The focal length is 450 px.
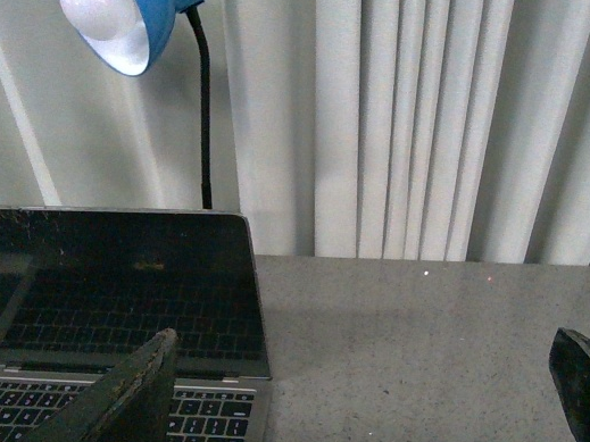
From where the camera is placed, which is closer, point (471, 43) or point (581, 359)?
point (581, 359)

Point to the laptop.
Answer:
(105, 303)

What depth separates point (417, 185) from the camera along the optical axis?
0.564 m

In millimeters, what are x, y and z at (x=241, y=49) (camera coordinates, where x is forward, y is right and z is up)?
(505, -58, 187)

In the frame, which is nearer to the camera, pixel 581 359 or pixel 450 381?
pixel 581 359

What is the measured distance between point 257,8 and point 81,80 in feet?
0.819

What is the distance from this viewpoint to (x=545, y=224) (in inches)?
23.84

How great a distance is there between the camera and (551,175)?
0.568 metres

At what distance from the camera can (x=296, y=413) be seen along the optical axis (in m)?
0.407

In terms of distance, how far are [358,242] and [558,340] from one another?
0.530 m

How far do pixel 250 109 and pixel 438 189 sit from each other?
249 millimetres

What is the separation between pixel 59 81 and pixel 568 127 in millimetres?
623

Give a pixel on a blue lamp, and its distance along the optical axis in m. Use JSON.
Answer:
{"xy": [134, 3], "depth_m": 0.365}

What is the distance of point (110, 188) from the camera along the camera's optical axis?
0.662 metres

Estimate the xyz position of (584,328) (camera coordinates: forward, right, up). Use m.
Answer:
(0.487, 0.329, -0.122)

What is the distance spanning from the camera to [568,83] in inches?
18.81

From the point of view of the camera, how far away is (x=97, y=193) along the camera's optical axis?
2.144 ft

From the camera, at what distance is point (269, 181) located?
1.926 ft

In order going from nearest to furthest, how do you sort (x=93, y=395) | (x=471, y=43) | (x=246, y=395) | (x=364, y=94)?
(x=93, y=395) < (x=246, y=395) < (x=471, y=43) < (x=364, y=94)
